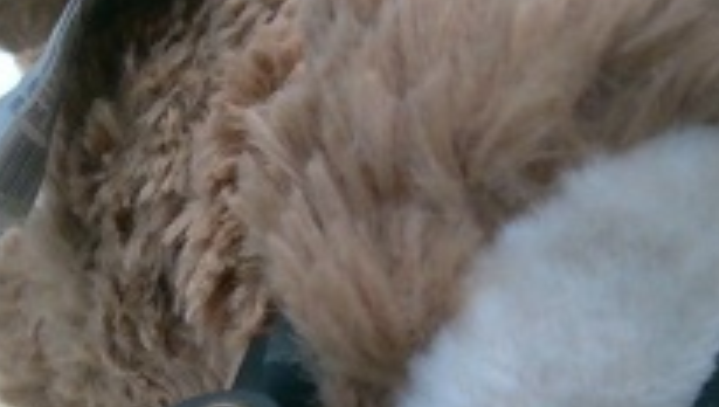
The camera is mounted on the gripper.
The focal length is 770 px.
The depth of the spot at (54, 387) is 17.7 centimeters.
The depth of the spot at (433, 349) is 7.5 centimeters.
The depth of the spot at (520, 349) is 8.8 centimeters.
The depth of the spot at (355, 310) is 7.7 centimeters.
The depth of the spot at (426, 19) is 7.8 centimeters.
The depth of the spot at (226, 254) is 10.0 centimeters.
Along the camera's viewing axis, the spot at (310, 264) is 7.9 centimeters out.
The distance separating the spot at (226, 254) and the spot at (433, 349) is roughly 3.6 centimeters.
